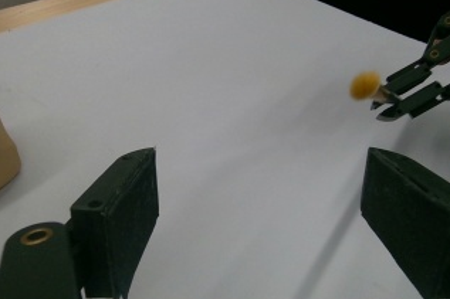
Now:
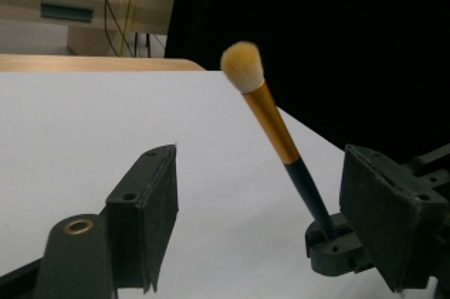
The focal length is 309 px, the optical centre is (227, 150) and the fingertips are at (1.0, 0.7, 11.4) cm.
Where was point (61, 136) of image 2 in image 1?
[114, 71]
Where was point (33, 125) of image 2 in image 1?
[86, 66]
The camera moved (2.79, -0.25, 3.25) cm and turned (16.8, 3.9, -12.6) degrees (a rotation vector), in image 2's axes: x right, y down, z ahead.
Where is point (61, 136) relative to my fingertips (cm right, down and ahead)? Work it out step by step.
Match in image 1: (114, 71)
Lens distortion: small
Corrected for the turn = (114, 71) rotated by (-16.8, -3.9, 12.6) degrees = (105, 137)
Parallax in x = 105 - 61 = 44 px
Pixels from centre = 105 - 227 = -122 px
Depth = (focal length * move right - pixels from centre * move ahead) / parallax = (309 * 2.79 - (-122) * 3.25) / 44 = (862.11 - (-396.5)) / 44 = 1258.61 / 44 = 28.6 cm
Right of the camera = (x - centre x) * depth / focal length = (61 - 227) * 28.6 / 309 = -15.4 cm
Down from the camera = (y - centre y) * depth / focal length = (136 - 150) * 28.6 / 309 = -1.3 cm
Offset = (right, down, depth) - fingertips = (-15.4, -1.3, 28.6) - (1.0, 0.7, 11.4) = (-16.4, -2.0, 17.2) cm
Would closing now pinch that exact spot? no
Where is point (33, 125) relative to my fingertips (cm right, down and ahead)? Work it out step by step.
Match in image 1: (86, 66)
Lens distortion: small
Corrected for the turn = (86, 66) rotated by (-16.8, -3.9, 12.6) degrees = (79, 127)
Parallax in x = 79 - 33 = 46 px
Pixels from centre = 79 - 227 = -148 px
Depth = (focal length * move right - pixels from centre * move ahead) / parallax = (309 * 2.79 - (-148) * 3.25) / 46 = (862.11 - (-481)) / 46 = 1343.11 / 46 = 29.2 cm
Right of the camera ~ -18.6 cm
Down from the camera ~ -2.4 cm
Offset = (right, down, depth) - fingertips = (-18.6, -2.4, 29.2) - (1.0, 0.7, 11.4) = (-19.6, -3.1, 17.8) cm
Would closing now pinch that exact spot? no
